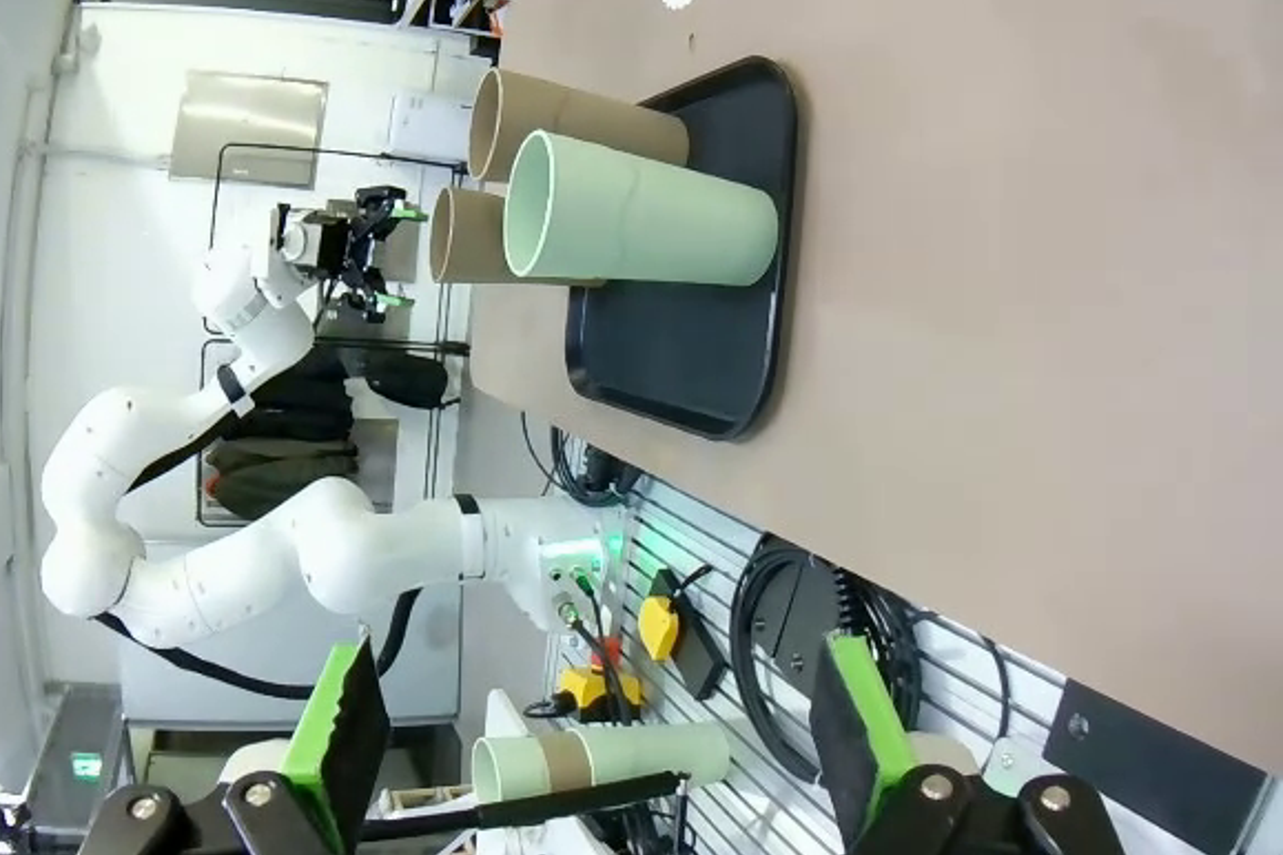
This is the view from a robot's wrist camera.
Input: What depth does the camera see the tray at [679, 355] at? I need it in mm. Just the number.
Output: 611
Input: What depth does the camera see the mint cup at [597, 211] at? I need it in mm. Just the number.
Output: 434
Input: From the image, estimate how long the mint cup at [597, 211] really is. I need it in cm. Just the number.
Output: 17.3
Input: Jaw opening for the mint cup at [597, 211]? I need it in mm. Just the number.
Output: 74
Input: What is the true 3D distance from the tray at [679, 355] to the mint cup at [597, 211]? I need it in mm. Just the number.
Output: 199
